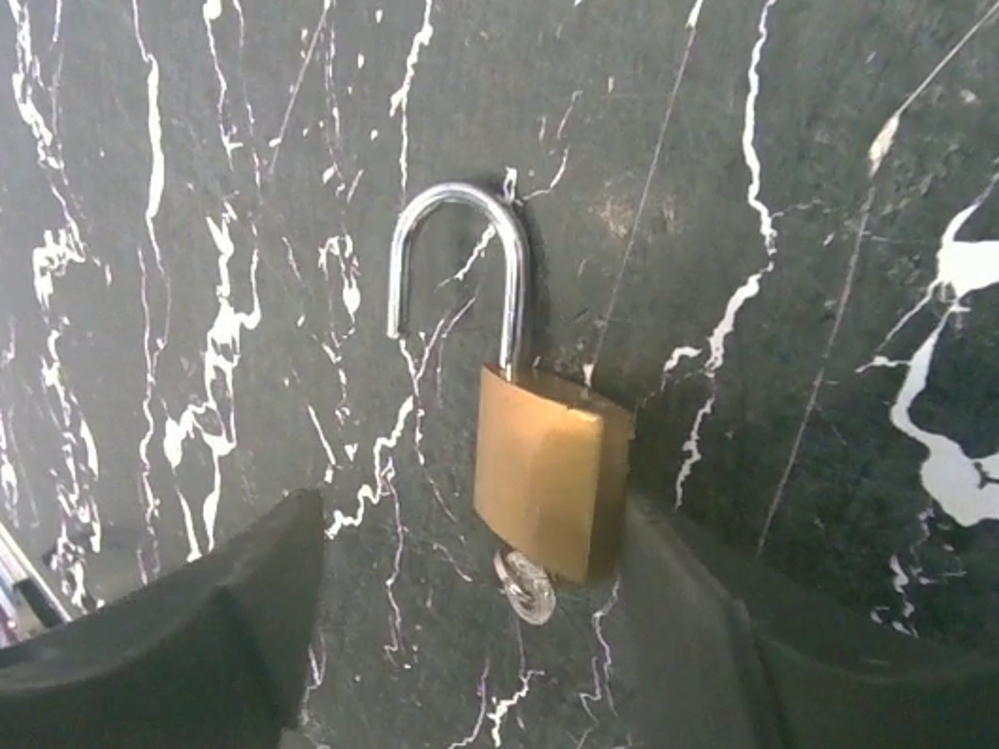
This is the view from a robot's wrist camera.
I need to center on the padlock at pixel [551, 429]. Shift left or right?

right

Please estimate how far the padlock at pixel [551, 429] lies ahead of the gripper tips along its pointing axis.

6 mm

